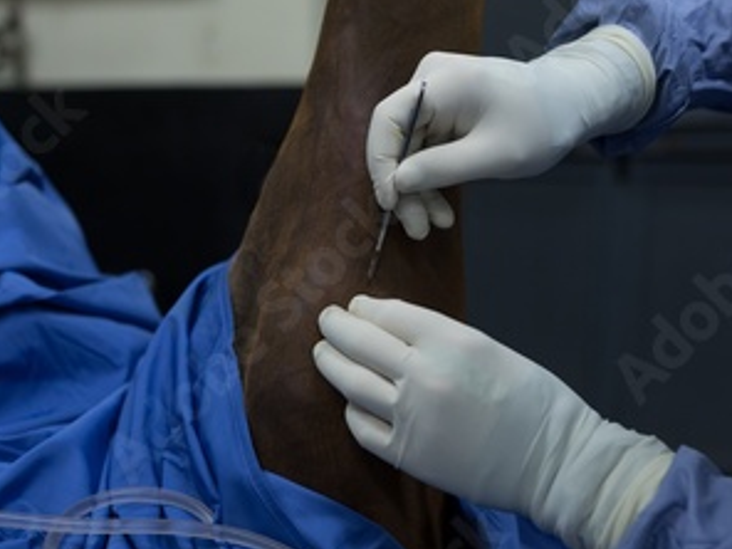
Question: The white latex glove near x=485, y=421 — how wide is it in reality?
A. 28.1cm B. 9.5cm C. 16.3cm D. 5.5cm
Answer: B.

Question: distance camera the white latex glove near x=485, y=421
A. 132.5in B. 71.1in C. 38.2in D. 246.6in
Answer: C.

